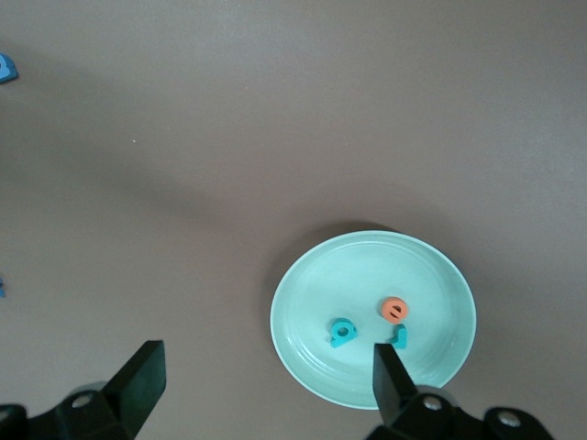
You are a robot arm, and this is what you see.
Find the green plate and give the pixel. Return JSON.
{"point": [303, 293]}
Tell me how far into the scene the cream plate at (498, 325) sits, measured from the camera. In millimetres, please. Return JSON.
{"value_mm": null}
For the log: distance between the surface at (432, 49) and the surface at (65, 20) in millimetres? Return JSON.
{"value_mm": 333}
